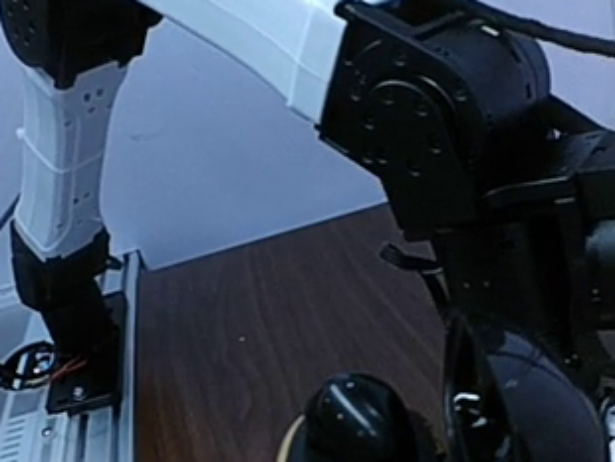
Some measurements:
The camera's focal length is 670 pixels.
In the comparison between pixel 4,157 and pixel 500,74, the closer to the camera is pixel 500,74.
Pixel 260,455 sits 0.45 meters from the camera.
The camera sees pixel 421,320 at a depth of 0.56 meters.
